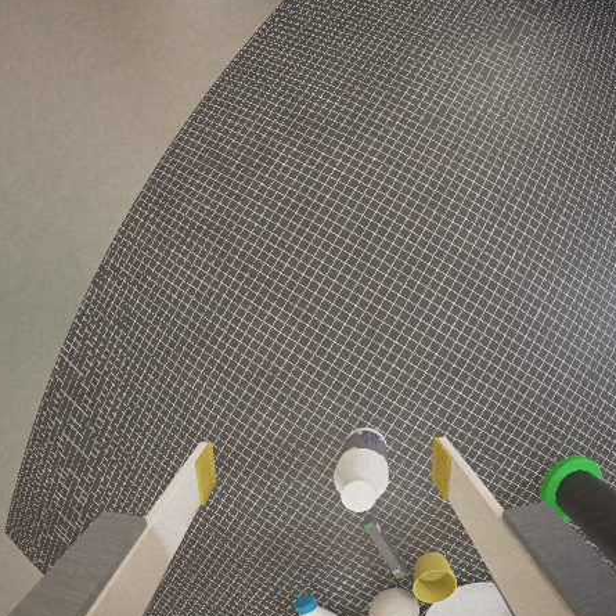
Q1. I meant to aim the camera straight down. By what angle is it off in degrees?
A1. 11

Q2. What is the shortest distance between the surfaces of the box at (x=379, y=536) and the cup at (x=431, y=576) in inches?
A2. 0.4

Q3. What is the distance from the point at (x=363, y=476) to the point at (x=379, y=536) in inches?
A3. 6.8

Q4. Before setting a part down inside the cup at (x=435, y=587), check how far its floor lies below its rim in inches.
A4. 1.8

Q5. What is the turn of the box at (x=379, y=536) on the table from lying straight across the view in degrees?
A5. 61

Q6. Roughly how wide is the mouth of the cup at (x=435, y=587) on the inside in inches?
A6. 2.0

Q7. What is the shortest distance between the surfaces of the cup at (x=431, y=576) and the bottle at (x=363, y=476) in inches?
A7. 5.7

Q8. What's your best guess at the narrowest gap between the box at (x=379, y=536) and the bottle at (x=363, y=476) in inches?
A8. 2.5

